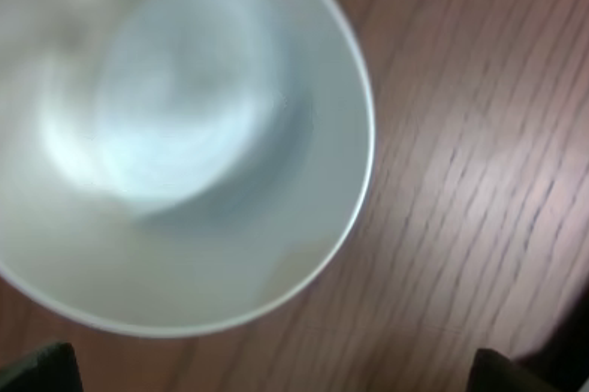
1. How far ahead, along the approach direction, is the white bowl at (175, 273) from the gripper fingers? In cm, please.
The gripper's remaining advance to be level with the white bowl at (175, 273) is 7.3 cm.
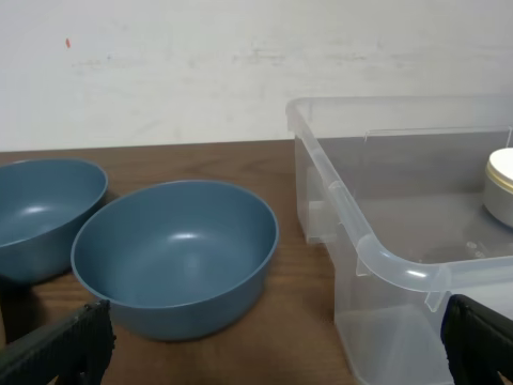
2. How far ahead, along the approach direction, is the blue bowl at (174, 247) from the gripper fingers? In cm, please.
The gripper's remaining advance to be level with the blue bowl at (174, 247) is 23.2 cm.
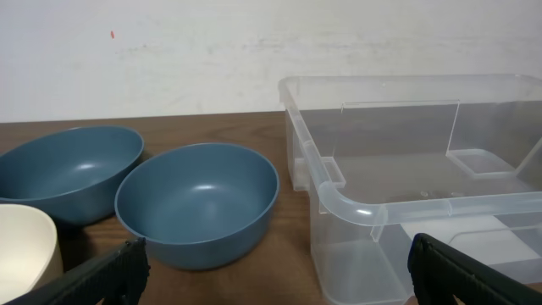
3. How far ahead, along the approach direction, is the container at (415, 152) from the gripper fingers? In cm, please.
The gripper's remaining advance to be level with the container at (415, 152) is 33.0 cm.
